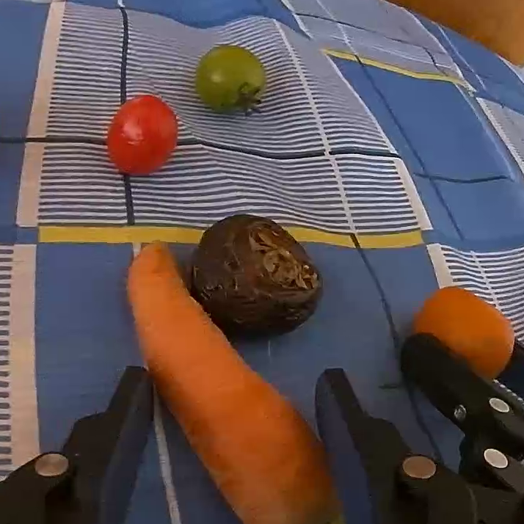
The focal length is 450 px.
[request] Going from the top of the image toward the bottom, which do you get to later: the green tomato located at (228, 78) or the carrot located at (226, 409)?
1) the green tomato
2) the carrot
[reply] 2)
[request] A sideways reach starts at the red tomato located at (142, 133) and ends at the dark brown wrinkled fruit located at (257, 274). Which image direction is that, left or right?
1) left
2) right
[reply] 2)
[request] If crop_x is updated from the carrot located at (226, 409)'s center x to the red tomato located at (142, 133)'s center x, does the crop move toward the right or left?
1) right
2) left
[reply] 2)
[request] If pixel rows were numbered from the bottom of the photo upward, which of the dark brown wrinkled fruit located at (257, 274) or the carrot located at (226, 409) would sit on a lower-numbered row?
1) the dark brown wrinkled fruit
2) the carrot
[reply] 2)
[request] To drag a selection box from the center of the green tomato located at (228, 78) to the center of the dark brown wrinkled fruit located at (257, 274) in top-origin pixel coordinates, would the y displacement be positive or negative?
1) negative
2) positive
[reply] 2)
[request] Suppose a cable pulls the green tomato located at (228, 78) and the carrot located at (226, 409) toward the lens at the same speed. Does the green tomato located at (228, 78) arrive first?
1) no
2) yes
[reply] 1)
